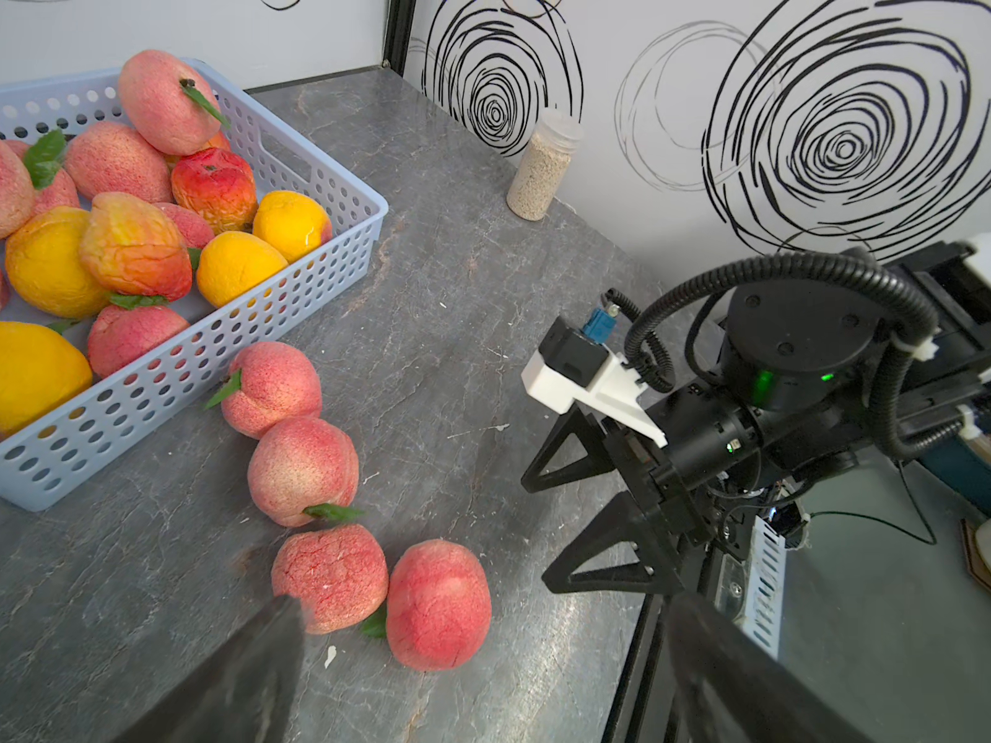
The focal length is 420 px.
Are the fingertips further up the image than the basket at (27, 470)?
no
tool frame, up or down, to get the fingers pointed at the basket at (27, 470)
down
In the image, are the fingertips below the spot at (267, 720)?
no
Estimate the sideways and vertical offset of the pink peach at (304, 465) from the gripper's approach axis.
left 112 millimetres / down 77 millimetres
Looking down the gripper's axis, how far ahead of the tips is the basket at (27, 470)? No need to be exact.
118 millimetres
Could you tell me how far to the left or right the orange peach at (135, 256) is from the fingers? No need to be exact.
left 229 millimetres
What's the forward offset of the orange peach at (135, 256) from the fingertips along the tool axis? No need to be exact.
214 millimetres
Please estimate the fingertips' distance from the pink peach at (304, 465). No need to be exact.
200 millimetres
